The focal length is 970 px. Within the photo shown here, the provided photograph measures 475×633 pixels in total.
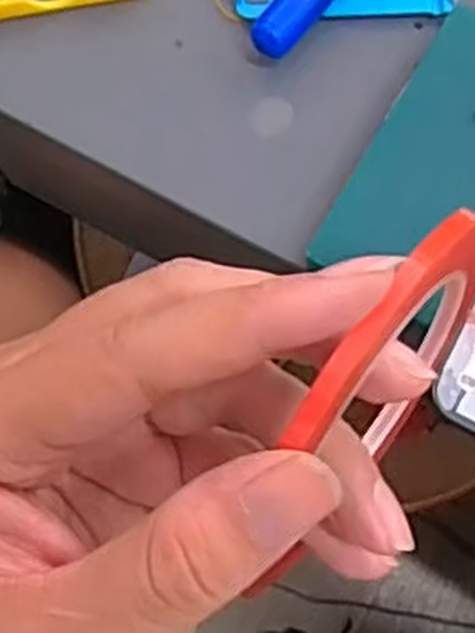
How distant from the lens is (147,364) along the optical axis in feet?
0.641

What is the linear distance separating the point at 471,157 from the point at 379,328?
14.0 centimetres

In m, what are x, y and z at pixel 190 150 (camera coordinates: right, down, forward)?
(-0.017, -0.059, 0.341)

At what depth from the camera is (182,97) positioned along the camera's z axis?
0.346 m

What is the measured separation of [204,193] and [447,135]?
0.086 meters

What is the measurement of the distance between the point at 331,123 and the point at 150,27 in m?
0.077

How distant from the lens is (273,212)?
0.331m

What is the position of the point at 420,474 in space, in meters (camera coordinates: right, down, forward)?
(0.129, 0.110, 0.690)

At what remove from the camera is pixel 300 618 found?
99.6 centimetres

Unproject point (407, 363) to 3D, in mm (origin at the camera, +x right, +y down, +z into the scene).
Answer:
(37, 10, 212)

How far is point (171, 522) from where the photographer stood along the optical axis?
0.628 feet

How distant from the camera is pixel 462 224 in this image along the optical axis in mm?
217

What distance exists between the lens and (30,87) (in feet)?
1.149

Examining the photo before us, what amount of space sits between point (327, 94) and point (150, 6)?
0.243 feet

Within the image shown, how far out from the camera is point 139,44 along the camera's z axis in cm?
35.0

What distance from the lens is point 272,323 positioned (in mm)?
193

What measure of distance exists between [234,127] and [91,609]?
19.5cm

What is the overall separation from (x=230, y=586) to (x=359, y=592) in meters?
0.846
